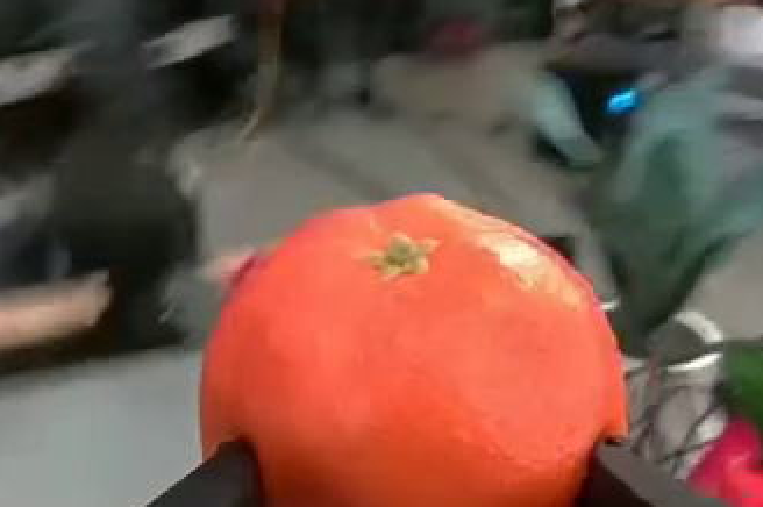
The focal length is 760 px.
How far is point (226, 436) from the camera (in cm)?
10.8
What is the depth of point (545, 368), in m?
0.100
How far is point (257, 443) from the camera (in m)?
0.103
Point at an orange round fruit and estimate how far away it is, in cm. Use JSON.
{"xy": [412, 366], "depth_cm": 9.5}
